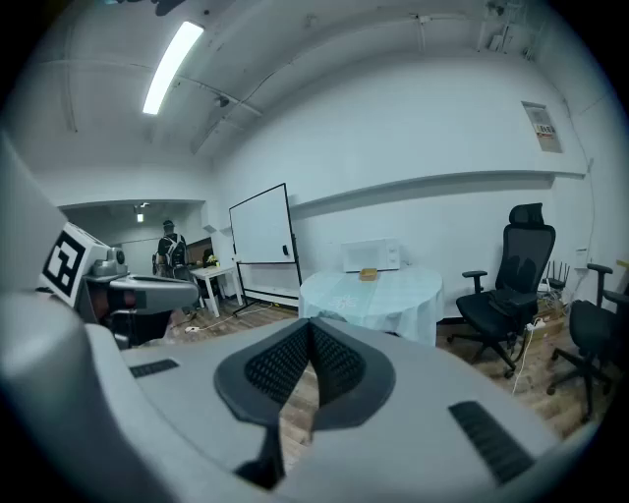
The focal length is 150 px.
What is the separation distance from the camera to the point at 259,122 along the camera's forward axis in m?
1.78

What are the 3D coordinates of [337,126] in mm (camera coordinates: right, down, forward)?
(241, -1289, 1290)

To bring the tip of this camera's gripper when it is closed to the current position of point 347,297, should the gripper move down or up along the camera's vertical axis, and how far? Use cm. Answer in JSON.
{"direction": "down", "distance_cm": 22.0}

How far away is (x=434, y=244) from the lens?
3.853ft

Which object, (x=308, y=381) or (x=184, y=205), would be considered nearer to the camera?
(x=308, y=381)

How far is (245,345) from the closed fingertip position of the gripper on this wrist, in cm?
5.3

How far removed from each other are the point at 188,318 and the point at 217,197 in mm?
2342

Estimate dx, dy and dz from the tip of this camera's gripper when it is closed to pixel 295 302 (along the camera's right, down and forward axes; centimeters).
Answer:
(-27.8, 73.5, 200.0)

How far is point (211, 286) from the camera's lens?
9.344 ft

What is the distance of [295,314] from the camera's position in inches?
78.79

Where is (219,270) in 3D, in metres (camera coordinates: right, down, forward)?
(-1.656, 0.382, 2.319)

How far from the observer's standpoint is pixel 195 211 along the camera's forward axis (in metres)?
3.30

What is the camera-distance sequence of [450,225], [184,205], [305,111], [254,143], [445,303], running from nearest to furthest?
[450,225] → [445,303] → [305,111] → [254,143] → [184,205]

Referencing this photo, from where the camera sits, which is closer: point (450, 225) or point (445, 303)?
point (450, 225)

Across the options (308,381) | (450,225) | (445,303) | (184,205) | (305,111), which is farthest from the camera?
(184,205)

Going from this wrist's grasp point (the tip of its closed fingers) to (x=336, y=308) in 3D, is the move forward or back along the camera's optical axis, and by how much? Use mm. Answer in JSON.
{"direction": "forward", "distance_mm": 585}

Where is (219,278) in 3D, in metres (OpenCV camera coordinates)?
(-2.068, 0.649, 2.882)

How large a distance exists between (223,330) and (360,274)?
77.02 inches

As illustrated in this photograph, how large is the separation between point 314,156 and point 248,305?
2.46 metres

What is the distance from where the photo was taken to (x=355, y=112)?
1.17 m

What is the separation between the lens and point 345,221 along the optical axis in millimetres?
1584

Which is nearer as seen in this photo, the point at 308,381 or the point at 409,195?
the point at 308,381

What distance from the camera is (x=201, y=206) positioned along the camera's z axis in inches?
104.23

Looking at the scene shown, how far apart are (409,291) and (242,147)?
2887 millimetres

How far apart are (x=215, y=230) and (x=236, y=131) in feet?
6.38

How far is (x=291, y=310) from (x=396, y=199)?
6.575 feet

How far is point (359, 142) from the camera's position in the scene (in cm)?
122.9
